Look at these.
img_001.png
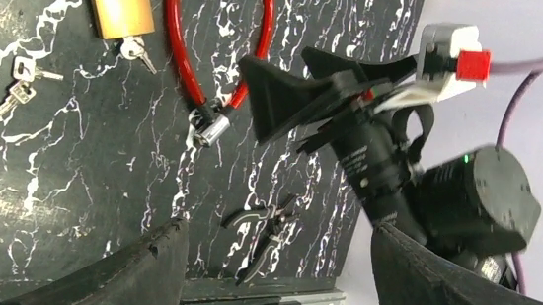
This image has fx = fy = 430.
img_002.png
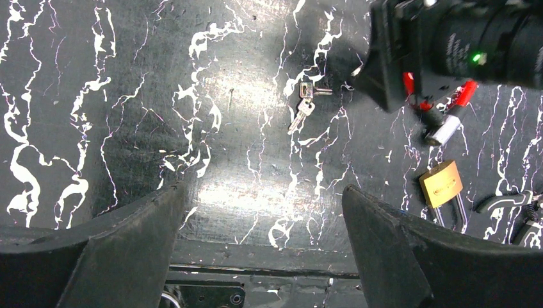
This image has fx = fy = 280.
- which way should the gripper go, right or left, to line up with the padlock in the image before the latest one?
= left
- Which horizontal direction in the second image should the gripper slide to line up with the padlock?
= right
